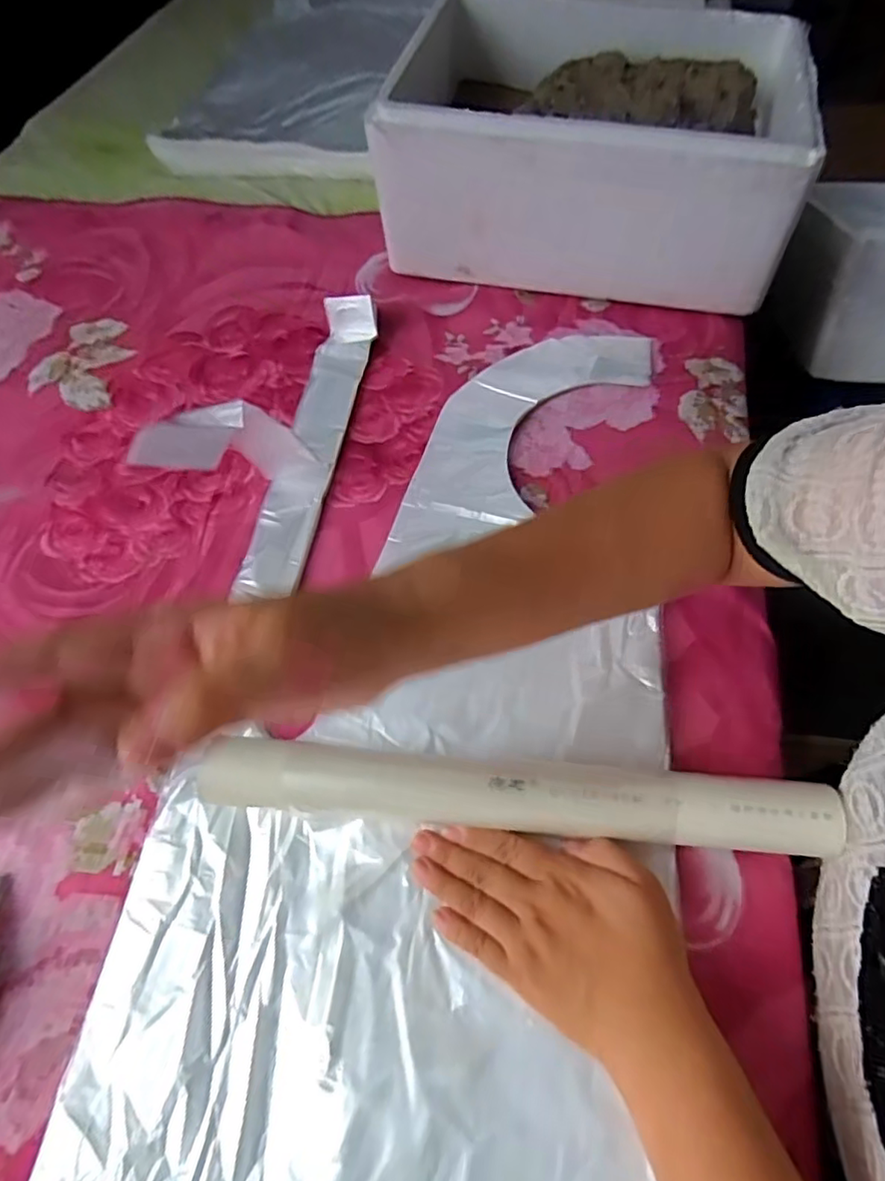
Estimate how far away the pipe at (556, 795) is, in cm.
35.3
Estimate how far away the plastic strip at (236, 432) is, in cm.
40.8
